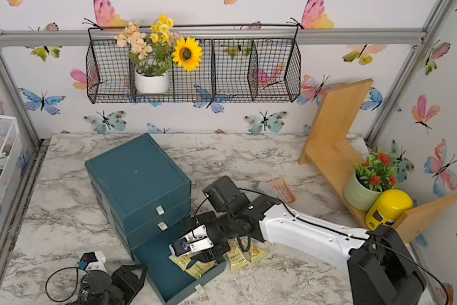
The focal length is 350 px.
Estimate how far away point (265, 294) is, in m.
0.892
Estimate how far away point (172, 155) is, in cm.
119.1
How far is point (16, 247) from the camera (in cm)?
97.8
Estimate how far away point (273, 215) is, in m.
0.627
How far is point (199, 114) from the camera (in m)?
1.187
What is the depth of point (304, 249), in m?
0.585
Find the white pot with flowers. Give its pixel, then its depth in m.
(156, 60), 0.927 m
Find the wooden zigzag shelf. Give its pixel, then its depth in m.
(330, 157), 1.096 m
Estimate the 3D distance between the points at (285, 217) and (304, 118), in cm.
65.8
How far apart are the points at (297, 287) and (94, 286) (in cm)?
53.2
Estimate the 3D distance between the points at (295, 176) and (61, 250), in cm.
74.2
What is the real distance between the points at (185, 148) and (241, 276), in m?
0.478
